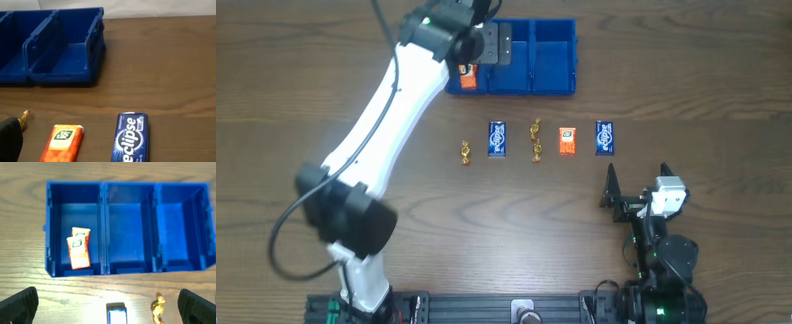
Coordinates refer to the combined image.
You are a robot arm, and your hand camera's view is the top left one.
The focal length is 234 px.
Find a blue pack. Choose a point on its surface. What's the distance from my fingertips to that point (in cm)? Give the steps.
Where the fingertips would meet: pixel (135, 119), depth ≈ 9.9 cm
Blue pack: pixel (129, 144), depth ≈ 25.6 cm
Forward = object depth - fingertip depth = 25.6 - 9.9 = 15.7 cm
Right of the fingertips ≈ -0.5 cm
Down from the fingertips ≈ 7.6 cm
Distance = √(forward² + right² + down²) = √(15.7² + (-0.5)² + 7.6²) = 17.4 cm
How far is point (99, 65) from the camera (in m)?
0.44
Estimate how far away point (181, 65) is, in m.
0.42
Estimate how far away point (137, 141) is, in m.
0.26
